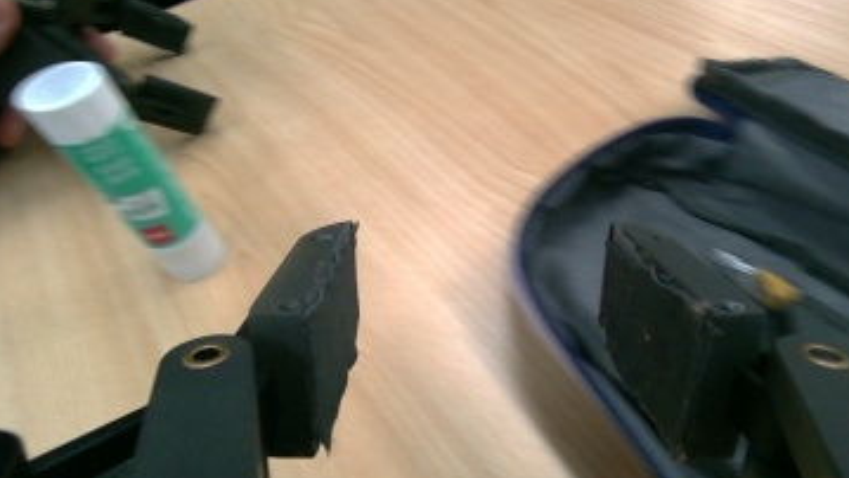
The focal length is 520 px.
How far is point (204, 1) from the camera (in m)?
0.400
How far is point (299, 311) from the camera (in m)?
0.071
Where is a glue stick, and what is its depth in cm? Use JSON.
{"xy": [72, 105], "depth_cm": 15.5}
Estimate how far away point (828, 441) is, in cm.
5.2
